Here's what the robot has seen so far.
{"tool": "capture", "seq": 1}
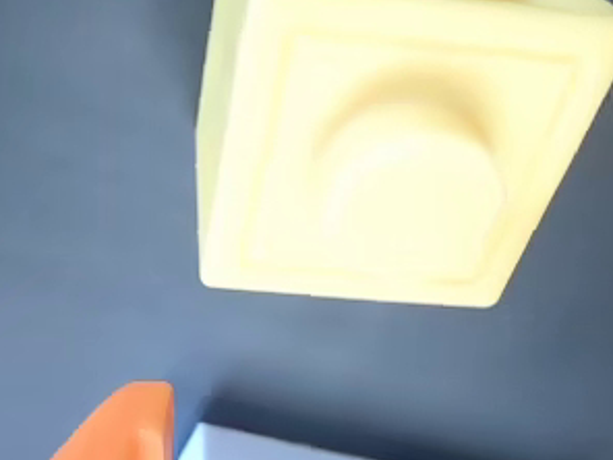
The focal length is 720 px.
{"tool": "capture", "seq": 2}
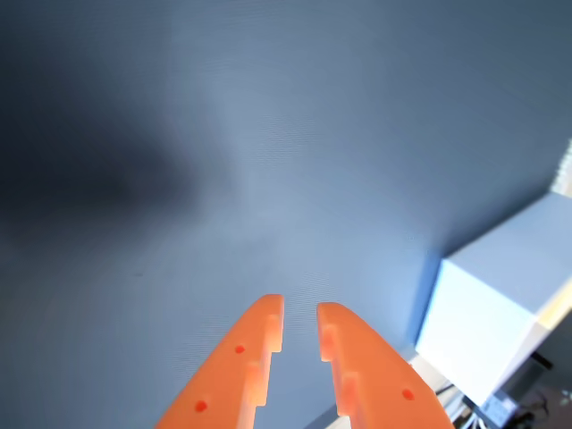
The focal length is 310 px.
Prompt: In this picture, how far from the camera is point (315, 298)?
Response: 245mm

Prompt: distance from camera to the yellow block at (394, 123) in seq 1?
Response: 102mm

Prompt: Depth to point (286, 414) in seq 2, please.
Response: 313mm

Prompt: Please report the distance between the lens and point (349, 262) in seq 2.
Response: 249mm

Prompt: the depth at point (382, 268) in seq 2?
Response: 282mm

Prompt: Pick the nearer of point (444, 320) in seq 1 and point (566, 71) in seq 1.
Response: point (566, 71) in seq 1

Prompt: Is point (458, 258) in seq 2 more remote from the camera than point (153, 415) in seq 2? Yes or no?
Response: yes

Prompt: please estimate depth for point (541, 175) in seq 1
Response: 116mm

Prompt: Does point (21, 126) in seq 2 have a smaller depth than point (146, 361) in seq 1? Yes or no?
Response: yes

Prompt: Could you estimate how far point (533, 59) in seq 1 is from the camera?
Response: 105mm

